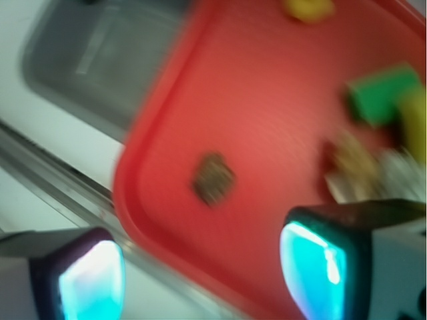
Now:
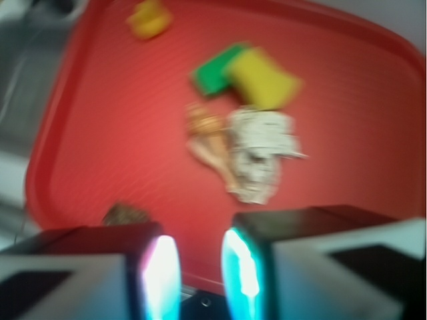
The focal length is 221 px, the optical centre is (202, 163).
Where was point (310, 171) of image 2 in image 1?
out of view
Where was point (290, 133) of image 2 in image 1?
out of view
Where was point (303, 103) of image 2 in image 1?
out of view
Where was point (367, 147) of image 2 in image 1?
out of view
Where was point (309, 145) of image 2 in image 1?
out of view
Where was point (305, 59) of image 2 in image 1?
out of view
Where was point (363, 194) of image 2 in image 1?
out of view
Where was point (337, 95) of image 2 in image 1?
out of view
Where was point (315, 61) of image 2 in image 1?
out of view
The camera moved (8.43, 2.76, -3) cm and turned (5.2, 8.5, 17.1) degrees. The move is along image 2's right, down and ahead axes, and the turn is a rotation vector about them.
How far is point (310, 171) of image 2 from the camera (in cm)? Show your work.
Match in image 1: out of view, so can't triangulate
Depth by eye ≈ 20.3 cm
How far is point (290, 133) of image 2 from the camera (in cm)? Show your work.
Match in image 1: out of view, so can't triangulate
Depth by eye ≈ 20.8 cm
